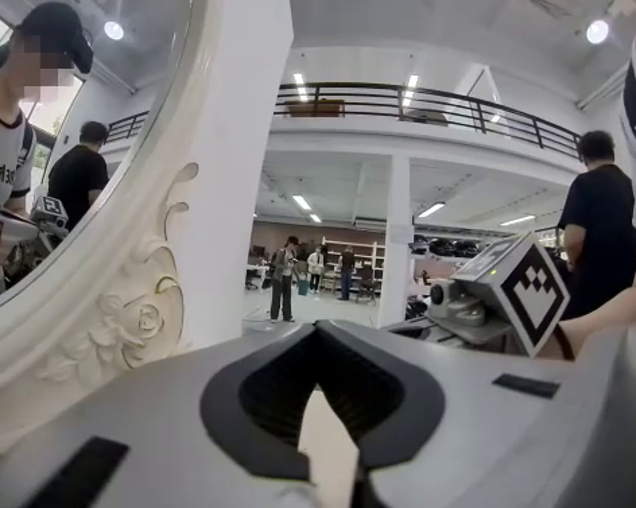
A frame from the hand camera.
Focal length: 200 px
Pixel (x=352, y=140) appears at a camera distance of 2462 millimetres.
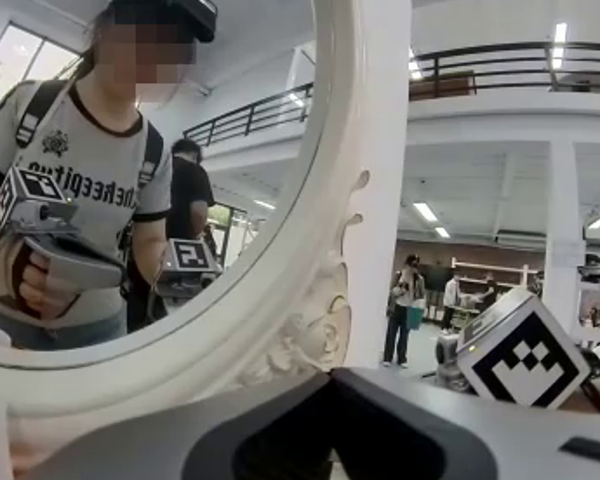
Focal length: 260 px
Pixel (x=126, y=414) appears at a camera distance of 126 millimetres.
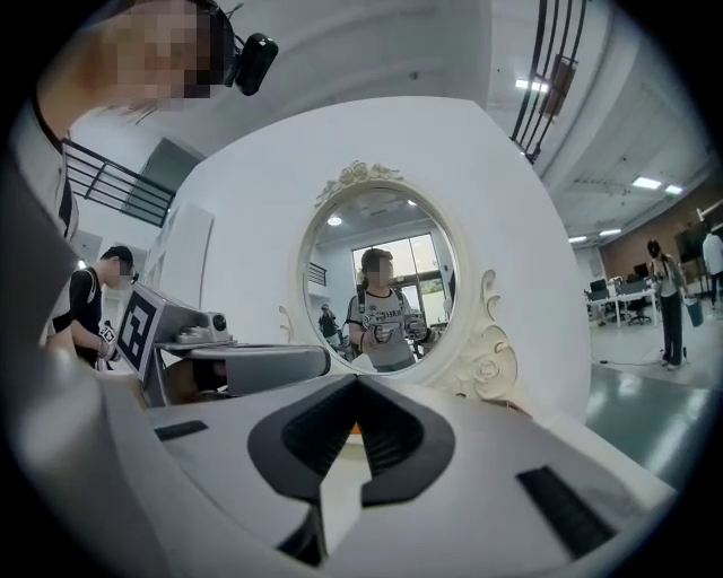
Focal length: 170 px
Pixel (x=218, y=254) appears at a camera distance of 729 millimetres.
